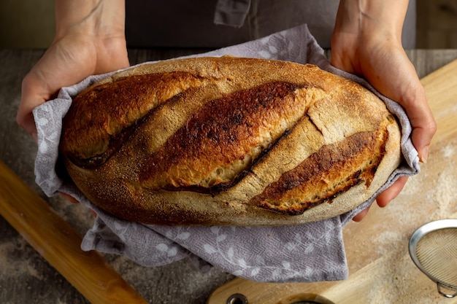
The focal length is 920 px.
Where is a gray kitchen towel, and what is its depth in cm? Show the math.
Location: (220, 243)
Opposite edges: (39, 185), (413, 173)
Apparent size = sqrt((413 - 39)**2 + (185 - 173)**2) = 374 px
Physical size ~ 37.2 cm
Distance = focal length * physical size / apparent size = 920 * 37.2 / 374 = 91.5 cm
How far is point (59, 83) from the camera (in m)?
0.95
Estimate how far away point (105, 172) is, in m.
0.88
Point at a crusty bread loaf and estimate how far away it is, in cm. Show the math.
Location: (229, 143)
Opposite edges: (63, 141), (398, 143)
Apparent size = sqrt((398 - 63)**2 + (143 - 141)**2) = 335 px
Physical size ~ 31.5 cm
Distance = focal length * physical size / apparent size = 920 * 31.5 / 335 = 86.5 cm
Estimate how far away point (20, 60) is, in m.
1.19
